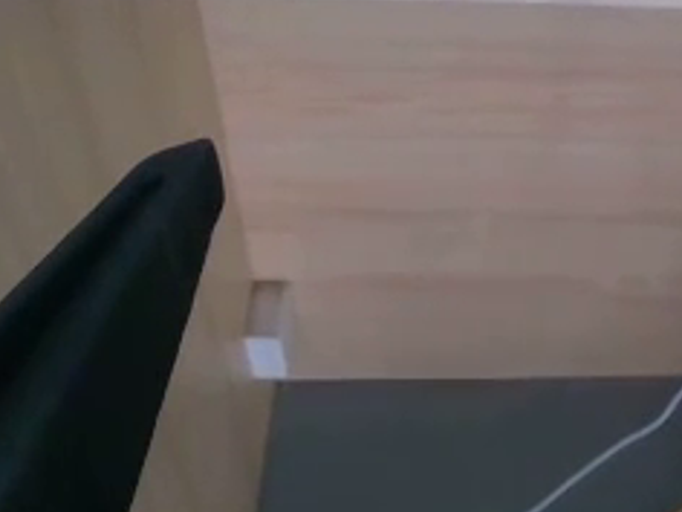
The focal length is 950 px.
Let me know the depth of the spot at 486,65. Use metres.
Roughly 0.85 m from the viewpoint.
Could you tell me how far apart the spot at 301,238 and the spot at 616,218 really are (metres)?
Close to 0.34 m.
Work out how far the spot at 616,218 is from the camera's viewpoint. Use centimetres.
99 cm, roughly.
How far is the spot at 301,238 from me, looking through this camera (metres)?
Estimated at 1.04 m.
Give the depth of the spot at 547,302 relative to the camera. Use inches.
Depth: 43 in.
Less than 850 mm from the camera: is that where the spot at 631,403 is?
No.
